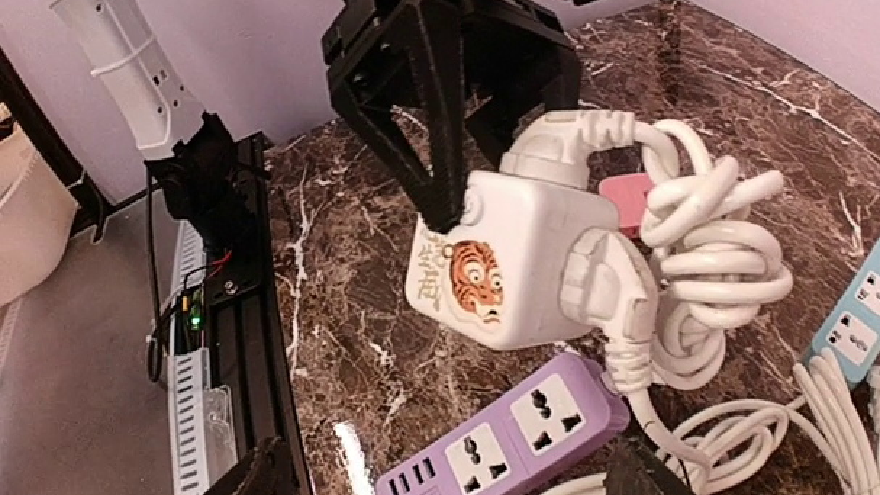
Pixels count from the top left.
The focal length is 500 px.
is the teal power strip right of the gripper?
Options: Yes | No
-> Yes
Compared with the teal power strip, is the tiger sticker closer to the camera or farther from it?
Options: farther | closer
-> closer
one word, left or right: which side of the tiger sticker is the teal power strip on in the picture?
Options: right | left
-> right
